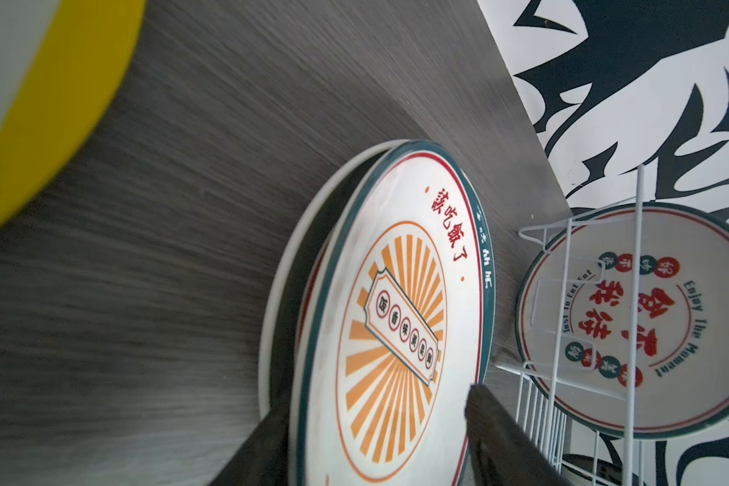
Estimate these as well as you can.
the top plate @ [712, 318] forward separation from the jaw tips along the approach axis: 110mm
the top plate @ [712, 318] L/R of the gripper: right
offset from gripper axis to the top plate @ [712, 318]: right by 254mm / down by 63mm
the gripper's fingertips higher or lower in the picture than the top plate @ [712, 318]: lower
